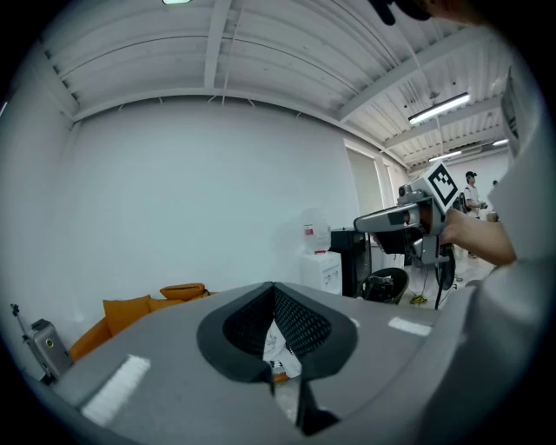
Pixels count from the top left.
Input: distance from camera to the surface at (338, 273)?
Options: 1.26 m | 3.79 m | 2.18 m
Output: 1.26 m
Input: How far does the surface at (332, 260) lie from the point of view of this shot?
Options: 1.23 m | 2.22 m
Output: 1.23 m
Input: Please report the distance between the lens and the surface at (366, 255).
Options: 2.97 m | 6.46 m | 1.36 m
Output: 1.36 m
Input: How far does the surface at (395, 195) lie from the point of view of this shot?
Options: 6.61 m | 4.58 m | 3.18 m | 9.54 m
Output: 3.18 m
